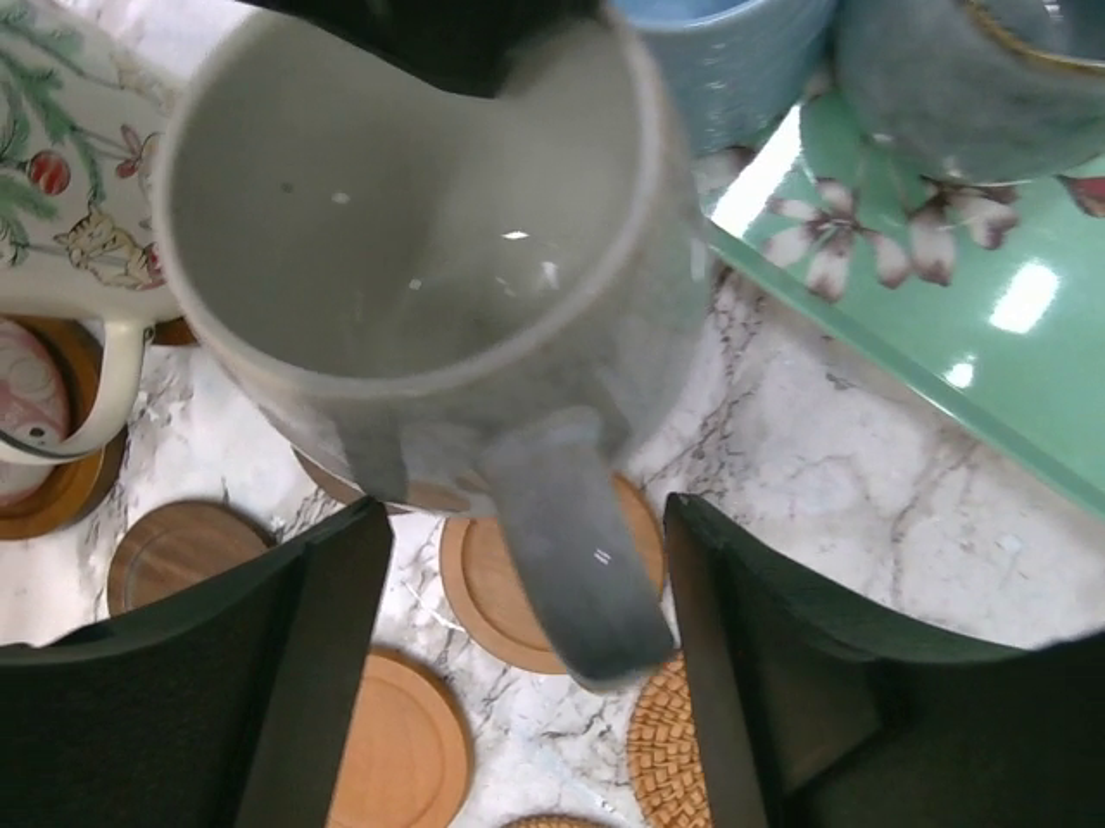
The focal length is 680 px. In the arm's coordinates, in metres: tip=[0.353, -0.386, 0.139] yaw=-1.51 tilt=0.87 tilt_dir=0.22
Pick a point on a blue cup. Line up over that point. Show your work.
Blue cup: pixel (738, 59)
Where the gripper would land: (526, 507)
Gap right in the image ≈ 0.049 m
Gap up in the image ≈ 0.116 m
Image right, in the arm's axes = (cos(yaw), sin(yaw)) = (cos(-1.51), sin(-1.51)) = (0.061, -0.998)
Image up, in the arm's axes = (-sin(yaw), cos(yaw)) = (0.998, 0.061)
Move = gap right * image right + gap up * image up = 0.049 * (0.061, -0.998) + 0.116 * (0.998, 0.061) = (0.119, -0.042) m
Goal = tip + move = (0.353, -0.386) + (0.119, -0.042) = (0.472, -0.428) m
Distance to move = sqrt(0.119^2 + (-0.042)^2) = 0.126 m
Already lined up (within 0.02 m)? 0.126 >= 0.02, so no
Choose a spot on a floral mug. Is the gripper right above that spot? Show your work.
Floral mug: pixel (82, 107)
Where the gripper would land: (526, 507)
Gap right in the image ≈ -0.133 m
Gap up in the image ≈ 0.106 m
Image right, in the arm's axes = (cos(yaw), sin(yaw)) = (cos(-1.51), sin(-1.51)) = (0.061, -0.998)
Image up, in the arm's axes = (-sin(yaw), cos(yaw)) = (0.998, 0.061)
Move = gap right * image right + gap up * image up = -0.133 * (0.061, -0.998) + 0.106 * (0.998, 0.061) = (0.098, 0.139) m
Goal = tip + move = (0.353, -0.386) + (0.098, 0.139) = (0.451, -0.247) m
Distance to move = sqrt(0.098^2 + 0.139^2) = 0.170 m
Lined up (within 0.02 m)? 0.170 >= 0.02, so no
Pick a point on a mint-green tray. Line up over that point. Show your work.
Mint-green tray: pixel (969, 288)
Where the gripper would land: (526, 507)
Gap right in the image ≈ 0.134 m
Gap up in the image ≈ 0.063 m
Image right, in the arm's axes = (cos(yaw), sin(yaw)) = (cos(-1.51), sin(-1.51)) = (0.061, -0.998)
Image up, in the arm's axes = (-sin(yaw), cos(yaw)) = (0.998, 0.061)
Move = gap right * image right + gap up * image up = 0.134 * (0.061, -0.998) + 0.063 * (0.998, 0.061) = (0.071, -0.130) m
Goal = tip + move = (0.353, -0.386) + (0.071, -0.130) = (0.424, -0.516) m
Distance to move = sqrt(0.071^2 + (-0.130)^2) = 0.148 m
Already lined up (within 0.02 m)? 0.148 >= 0.02, so no
